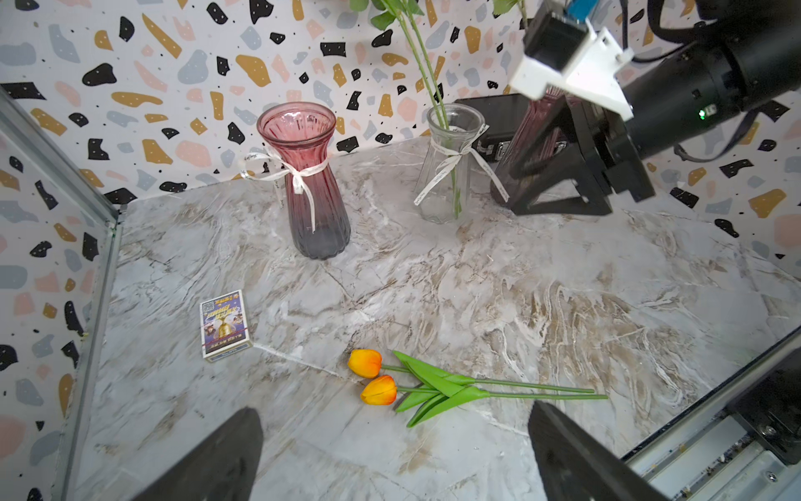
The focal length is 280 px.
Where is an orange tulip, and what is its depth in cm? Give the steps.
Location: (379, 393)
Edge pixels: (363, 390), (396, 390)
Span in the image = 396 - 363 = 33 px
Actual span ≈ 4.1 cm
Depth = focal length * actual span / span in the image = 280 * 4.1 / 33 = 34.8 cm
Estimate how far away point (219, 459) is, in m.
0.073
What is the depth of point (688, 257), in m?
0.529
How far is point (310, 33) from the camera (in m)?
0.521
